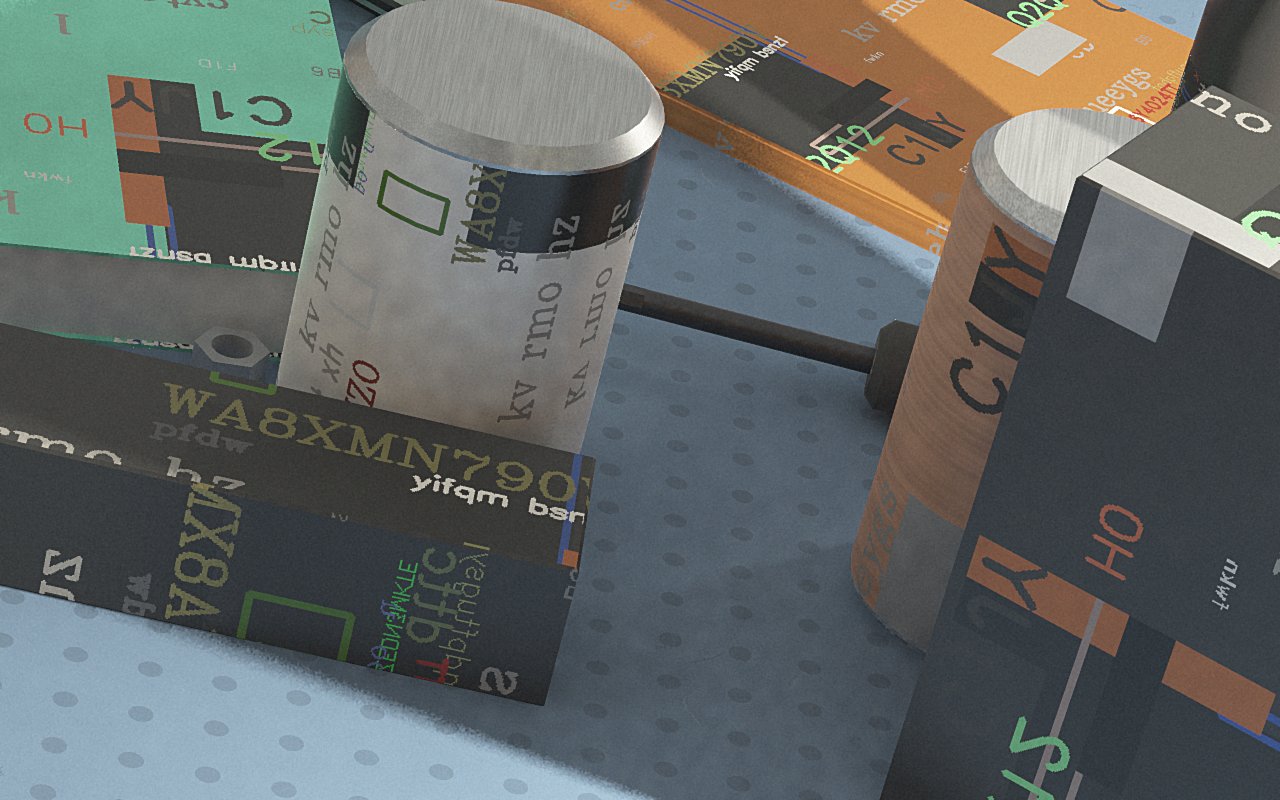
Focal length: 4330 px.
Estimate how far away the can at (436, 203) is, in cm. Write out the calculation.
Actual span: about 7.3 cm
Endpoints: (319, 177), (632, 248)
Apparent span = sqrt((632 - 319)^2 + (248 - 177)^2) = 321 px
Depth = focal length * actual span / apparent span = 4330 * 7.3 / 321 = 98.5 cm
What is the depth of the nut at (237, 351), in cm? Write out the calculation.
Actual span: about 1.8 cm
Endpoints: (194, 342), (268, 359)
Apparent span = sqrt((268 - 194)^2 + (359 - 342)^2) = 76 px
Depth = focal length * actual span / apparent span = 4330 * 1.8 / 76 = 102.6 cm
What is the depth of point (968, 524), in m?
0.92
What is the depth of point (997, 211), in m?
0.96
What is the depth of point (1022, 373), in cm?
90.0
